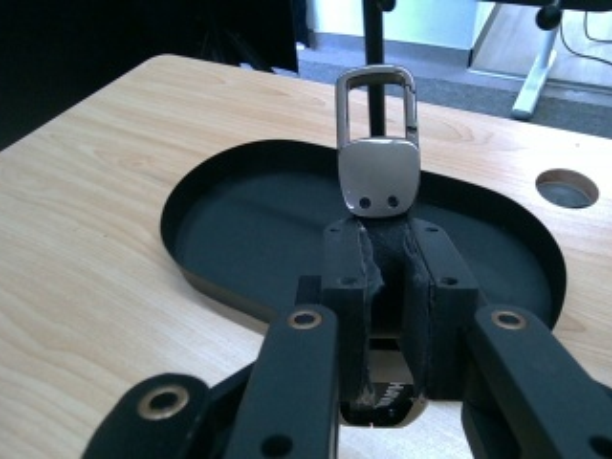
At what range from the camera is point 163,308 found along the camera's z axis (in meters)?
0.308

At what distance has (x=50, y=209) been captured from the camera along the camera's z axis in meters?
0.402

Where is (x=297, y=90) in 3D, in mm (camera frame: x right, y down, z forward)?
(-9, -163, 492)

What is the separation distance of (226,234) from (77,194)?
16.8cm

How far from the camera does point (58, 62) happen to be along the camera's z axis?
1081 millimetres

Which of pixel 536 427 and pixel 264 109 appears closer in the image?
pixel 536 427

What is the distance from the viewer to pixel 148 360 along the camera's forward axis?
28.3cm

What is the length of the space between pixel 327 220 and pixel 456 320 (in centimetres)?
27.1

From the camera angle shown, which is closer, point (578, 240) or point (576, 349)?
point (576, 349)

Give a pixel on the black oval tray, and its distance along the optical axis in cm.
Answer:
[228, 220], 35.8 cm

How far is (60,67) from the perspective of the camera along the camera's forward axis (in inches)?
42.82

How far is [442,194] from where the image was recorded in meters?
0.326

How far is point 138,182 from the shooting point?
16.15 inches

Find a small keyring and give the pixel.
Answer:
(377, 152)

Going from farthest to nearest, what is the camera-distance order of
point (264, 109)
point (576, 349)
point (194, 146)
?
point (264, 109) > point (194, 146) > point (576, 349)

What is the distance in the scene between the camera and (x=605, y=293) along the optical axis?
0.864 ft

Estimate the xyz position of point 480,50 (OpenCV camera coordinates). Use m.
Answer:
(0.787, -0.804, 1.792)

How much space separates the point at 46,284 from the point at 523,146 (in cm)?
42.5

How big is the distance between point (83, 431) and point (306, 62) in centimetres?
189.3
